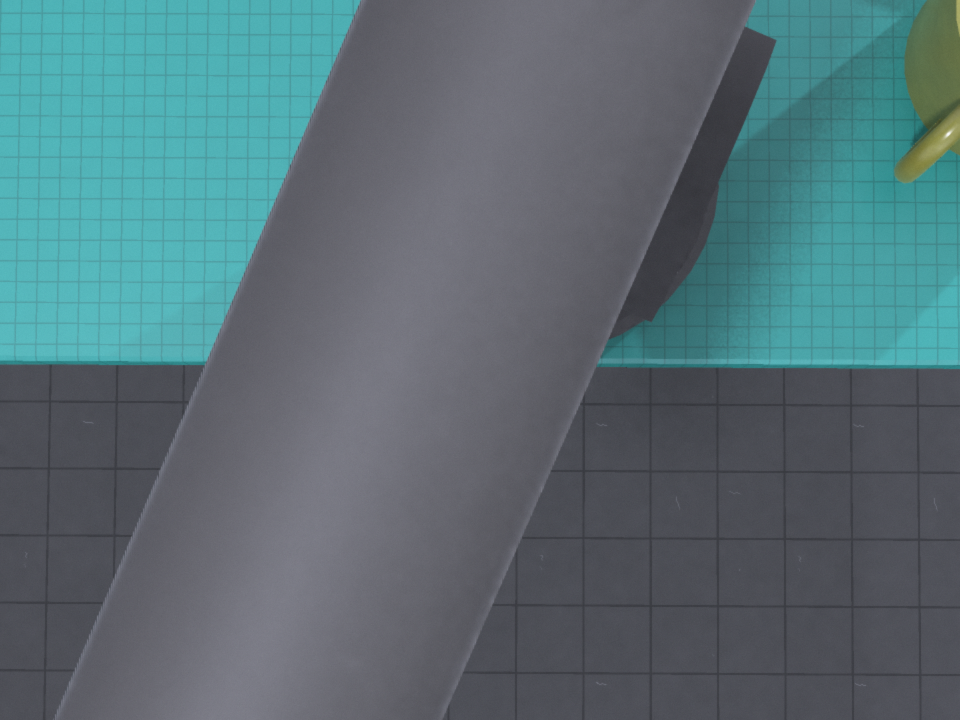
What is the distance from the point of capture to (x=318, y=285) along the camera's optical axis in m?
0.479

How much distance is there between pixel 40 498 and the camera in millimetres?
1872

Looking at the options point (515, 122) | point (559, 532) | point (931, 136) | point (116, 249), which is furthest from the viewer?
point (559, 532)

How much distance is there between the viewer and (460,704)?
1860 mm

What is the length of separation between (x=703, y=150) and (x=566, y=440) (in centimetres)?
115.8

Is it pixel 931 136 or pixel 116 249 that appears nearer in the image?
pixel 931 136

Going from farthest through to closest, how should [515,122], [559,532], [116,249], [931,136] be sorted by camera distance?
1. [559,532]
2. [116,249]
3. [931,136]
4. [515,122]

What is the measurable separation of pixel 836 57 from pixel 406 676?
537 millimetres

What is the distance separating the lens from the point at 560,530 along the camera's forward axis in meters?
1.869

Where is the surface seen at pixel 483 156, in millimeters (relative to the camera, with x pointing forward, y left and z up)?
(471, -1, 43)

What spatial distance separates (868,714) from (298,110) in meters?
1.067

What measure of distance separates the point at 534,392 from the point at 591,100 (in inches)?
2.56

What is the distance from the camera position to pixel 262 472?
1.571 feet

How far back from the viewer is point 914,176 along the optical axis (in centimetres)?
88.7

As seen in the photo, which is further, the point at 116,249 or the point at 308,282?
the point at 116,249

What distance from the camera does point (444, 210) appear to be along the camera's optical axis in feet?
1.549

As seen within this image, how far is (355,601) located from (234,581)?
0.026m

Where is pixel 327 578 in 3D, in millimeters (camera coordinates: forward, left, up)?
(476, 33, -47)

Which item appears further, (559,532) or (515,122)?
(559,532)

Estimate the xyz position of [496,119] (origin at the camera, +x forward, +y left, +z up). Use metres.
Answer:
(0.471, -0.004, 0.051)

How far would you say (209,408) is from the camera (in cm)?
49.4

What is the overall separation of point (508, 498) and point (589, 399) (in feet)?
4.549

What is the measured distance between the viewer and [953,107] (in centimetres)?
90.3
